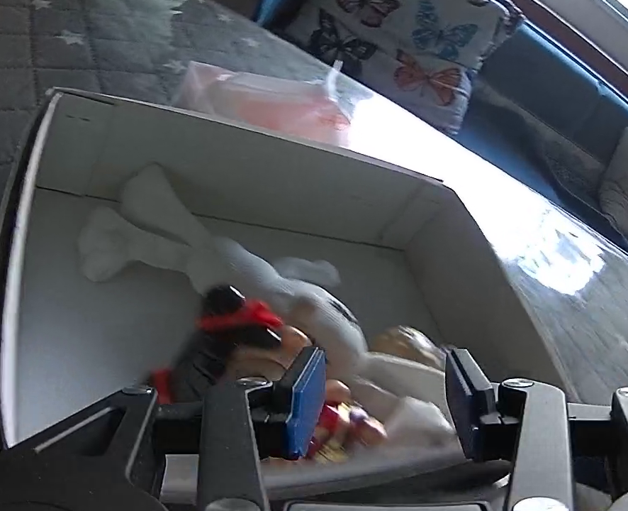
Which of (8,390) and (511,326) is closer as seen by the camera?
(8,390)

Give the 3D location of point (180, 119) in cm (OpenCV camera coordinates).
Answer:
(-7.3, -7.1, 27.1)

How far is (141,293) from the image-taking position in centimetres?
26.4

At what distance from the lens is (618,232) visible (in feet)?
5.691

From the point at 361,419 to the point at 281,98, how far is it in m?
0.214

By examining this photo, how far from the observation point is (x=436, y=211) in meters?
0.381

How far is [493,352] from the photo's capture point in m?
0.320

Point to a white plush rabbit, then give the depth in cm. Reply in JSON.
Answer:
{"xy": [135, 238], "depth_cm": 26.6}

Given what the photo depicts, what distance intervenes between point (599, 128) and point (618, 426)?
2074 mm

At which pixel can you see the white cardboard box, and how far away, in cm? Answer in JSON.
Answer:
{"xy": [23, 231], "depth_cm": 18.6}

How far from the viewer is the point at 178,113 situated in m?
0.269

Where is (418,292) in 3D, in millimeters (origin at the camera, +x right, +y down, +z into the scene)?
(76, 28, 382)

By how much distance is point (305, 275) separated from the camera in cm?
29.1

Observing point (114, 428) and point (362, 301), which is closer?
point (114, 428)

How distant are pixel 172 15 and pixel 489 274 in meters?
0.417

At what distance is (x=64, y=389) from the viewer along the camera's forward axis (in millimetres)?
210

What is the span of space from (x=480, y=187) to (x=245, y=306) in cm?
43.0

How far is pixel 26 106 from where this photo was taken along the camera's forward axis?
0.321 m

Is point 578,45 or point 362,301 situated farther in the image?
point 578,45

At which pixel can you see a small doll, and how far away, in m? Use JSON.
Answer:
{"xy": [241, 338], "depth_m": 0.208}
